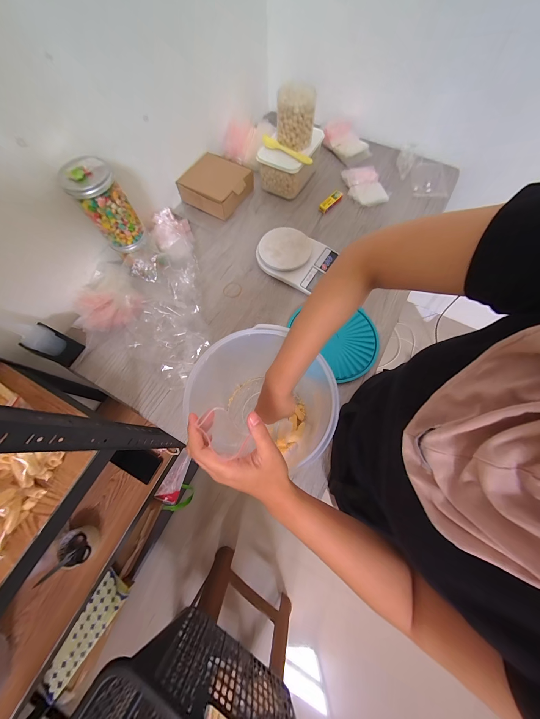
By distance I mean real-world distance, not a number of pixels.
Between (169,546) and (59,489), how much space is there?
3.139 ft

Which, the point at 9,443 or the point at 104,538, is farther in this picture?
the point at 104,538

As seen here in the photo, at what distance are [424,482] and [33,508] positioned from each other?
1.796 feet

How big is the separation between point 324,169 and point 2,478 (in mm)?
1049

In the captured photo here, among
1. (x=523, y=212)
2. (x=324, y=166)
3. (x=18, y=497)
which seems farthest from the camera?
(x=324, y=166)

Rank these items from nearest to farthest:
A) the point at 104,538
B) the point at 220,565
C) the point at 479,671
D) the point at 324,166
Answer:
the point at 479,671 → the point at 104,538 → the point at 324,166 → the point at 220,565

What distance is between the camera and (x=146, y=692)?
0.34 meters

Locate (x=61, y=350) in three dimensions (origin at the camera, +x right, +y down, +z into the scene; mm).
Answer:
(-457, -20, 525)

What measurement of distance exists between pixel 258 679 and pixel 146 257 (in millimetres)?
971

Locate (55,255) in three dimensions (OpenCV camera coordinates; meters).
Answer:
(-0.470, -0.229, 0.527)

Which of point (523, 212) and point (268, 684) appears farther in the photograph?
point (268, 684)

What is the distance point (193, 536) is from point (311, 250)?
1.35m

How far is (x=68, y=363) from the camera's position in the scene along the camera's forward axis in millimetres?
544

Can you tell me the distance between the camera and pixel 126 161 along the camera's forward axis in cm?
78.3

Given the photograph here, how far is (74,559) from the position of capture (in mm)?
618

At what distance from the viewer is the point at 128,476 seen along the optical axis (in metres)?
0.73

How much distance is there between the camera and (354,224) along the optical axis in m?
0.69

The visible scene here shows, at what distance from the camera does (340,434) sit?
0.41 m

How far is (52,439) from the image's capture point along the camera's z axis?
1.008ft

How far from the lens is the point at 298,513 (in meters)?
0.25

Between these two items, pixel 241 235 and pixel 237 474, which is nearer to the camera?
pixel 237 474

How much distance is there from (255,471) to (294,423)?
9.77 inches

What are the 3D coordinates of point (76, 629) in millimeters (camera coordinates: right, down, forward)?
(-658, 919, 817)
